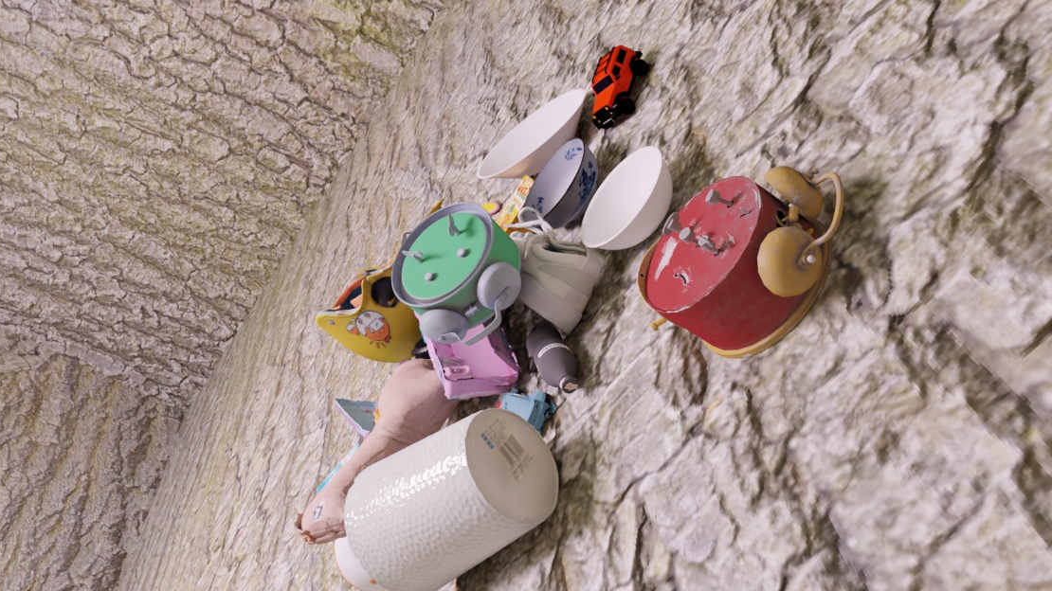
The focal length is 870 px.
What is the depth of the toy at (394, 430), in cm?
94.9
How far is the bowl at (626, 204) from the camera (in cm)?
82.6
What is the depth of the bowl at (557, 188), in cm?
99.4
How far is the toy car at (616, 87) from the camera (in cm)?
102.0
